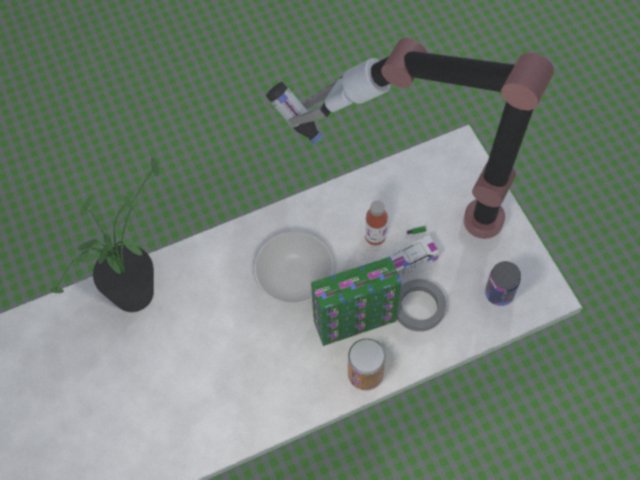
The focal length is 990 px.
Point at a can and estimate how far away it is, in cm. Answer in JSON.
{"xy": [366, 364], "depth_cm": 192.4}
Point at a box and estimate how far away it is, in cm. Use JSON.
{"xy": [356, 300], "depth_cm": 189.9}
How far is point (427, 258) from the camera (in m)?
2.107
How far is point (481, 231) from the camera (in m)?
2.134
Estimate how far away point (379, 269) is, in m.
1.910
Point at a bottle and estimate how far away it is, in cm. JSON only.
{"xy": [292, 110], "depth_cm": 216.3}
